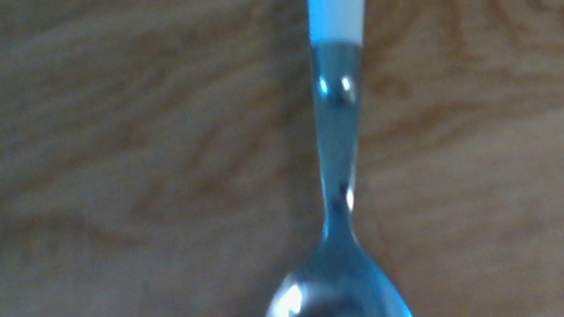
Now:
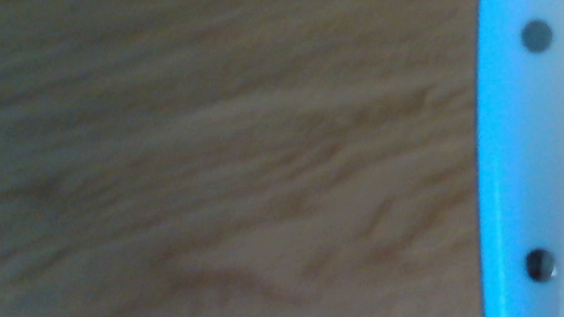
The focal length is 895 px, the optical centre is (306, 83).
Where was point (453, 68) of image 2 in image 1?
out of view
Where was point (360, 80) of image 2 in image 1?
[191, 4]
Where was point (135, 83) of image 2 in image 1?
out of view
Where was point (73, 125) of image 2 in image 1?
out of view
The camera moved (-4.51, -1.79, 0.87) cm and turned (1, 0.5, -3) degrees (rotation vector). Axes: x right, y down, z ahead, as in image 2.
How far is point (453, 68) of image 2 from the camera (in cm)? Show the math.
Same point in image 1: out of view, so can't triangulate
Depth: about 22.8 cm
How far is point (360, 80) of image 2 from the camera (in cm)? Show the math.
Same point in image 1: (191, 4)
Lens distortion: small
With the camera's turn undone = (191, 4) rotated by (-1, -0.5, 3) degrees = (187, 14)
Parallax in x = 187 - 360 = -173 px
Pixels from centre = 187 - 306 = -119 px
Depth = (focal length * move right - pixels from centre * move ahead) / parallax = (895 * (-4.51) - (-119) * 0.87) / (-173) = (-4036.45 - (-103.53)) / (-173) = -3932.92 / (-173) = 22.7 cm
